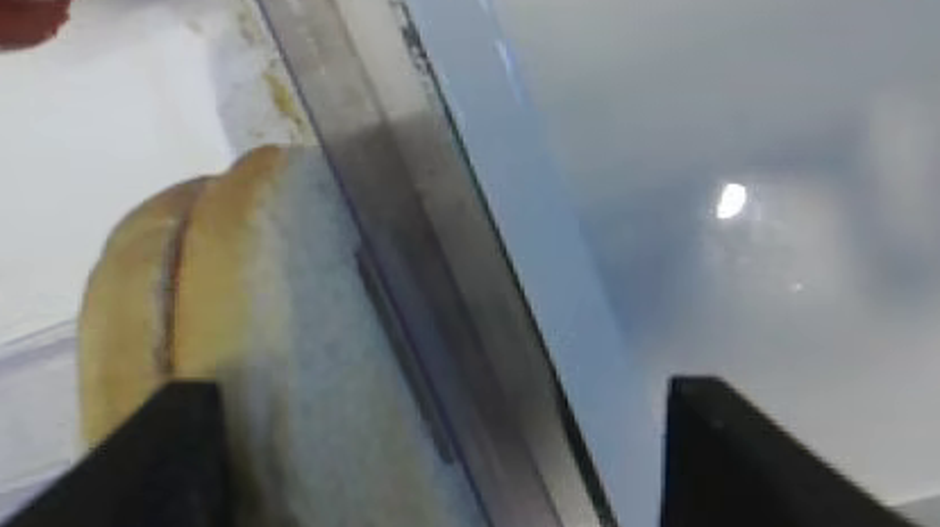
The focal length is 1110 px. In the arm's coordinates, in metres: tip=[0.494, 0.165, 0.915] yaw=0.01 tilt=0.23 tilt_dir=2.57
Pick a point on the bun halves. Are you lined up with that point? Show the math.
Bun halves: at (309, 509)
Where the gripper would land: (525, 250)
Offset right in the picture ≈ -0.017 m
Offset up in the picture ≈ -0.010 m
Picture right, in the arm's axes = (cos(yaw), sin(yaw)) = (cos(0.01), sin(0.01)) = (1.000, 0.010)
Picture up, in the arm's axes = (-sin(yaw), cos(yaw)) = (-0.010, 1.000)
Move = offset right × picture right + offset up × picture up = -0.017 × (1.000, 0.010) + (-0.010) × (-0.010, 1.000) = (-0.017, -0.010) m
Goal = tip + move = (0.494, 0.165) + (-0.017, -0.010) = (0.477, 0.155) m
Distance to move = √((-0.017)² + (-0.010)²) = 0.01972 m
Lined up (within 0.02 m)? 0.01972 < 0.02, so yes
